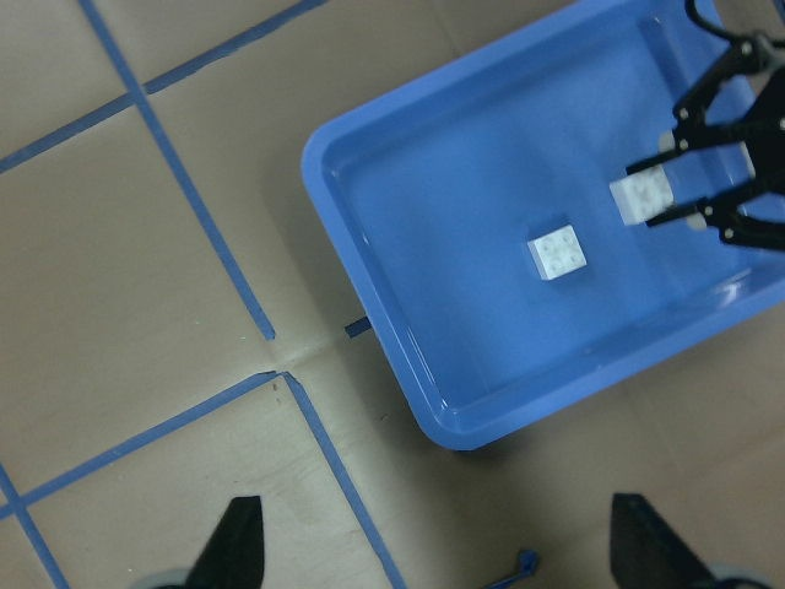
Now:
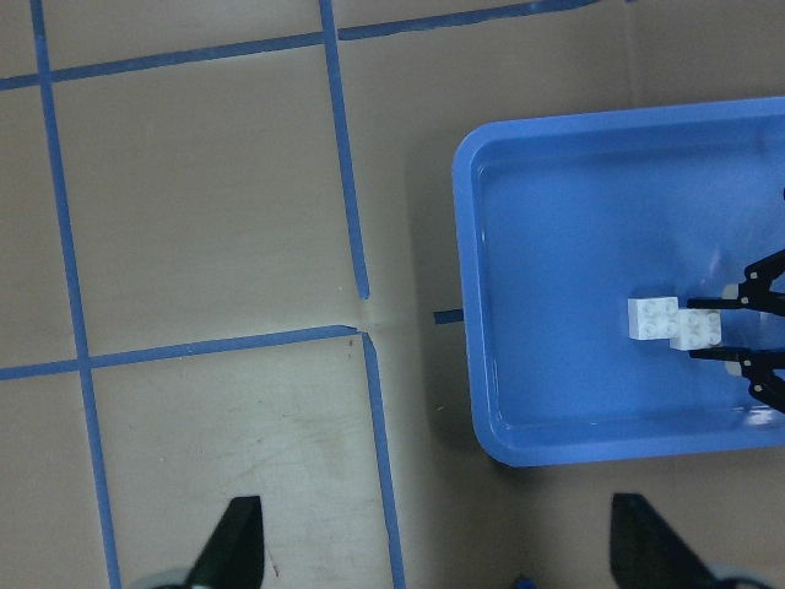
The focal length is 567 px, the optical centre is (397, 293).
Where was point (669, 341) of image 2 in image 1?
[580, 271]
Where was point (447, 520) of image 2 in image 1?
[432, 523]
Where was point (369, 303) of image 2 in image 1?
[278, 342]
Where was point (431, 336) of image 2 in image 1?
[350, 352]
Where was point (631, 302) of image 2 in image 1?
[530, 245]
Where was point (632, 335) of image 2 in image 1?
[543, 277]
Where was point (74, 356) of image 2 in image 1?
[4, 501]
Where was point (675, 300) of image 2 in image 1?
[569, 228]
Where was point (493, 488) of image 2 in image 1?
[465, 476]
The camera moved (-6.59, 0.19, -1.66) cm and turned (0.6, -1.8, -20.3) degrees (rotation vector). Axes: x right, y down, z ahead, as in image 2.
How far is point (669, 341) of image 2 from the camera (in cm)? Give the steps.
Same point in image 1: (580, 271)
Lens distortion: small
Corrected for the turn = (580, 271) rotated by (-0.6, 1.8, 20.3) degrees = (595, 345)
Shift in x = 595 - 669 = -74 px
Pixels from centre = 595 - 397 = 198 px
Depth = (focal length * move right - pixels from centre * move ahead) / shift = (567 * (-6.59) - 198 * (-1.66)) / (-74) = (-3736.53 - (-328.68)) / (-74) = -3407.85 / (-74) = 46.1 cm
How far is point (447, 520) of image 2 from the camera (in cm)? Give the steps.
Same point in image 1: (432, 523)
Lens distortion: small
Corrected for the turn = (432, 523) rotated by (-0.6, 1.8, 20.3) degrees = (366, 531)
Shift in x = 366 - 447 = -81 px
Pixels from centre = 366 - 397 = -31 px
Depth = (focal length * move right - pixels from centre * move ahead) / shift = (567 * (-6.59) - (-31) * (-1.66)) / (-81) = (-3736.53 - 51.46) / (-81) = -3787.99 / (-81) = 46.8 cm
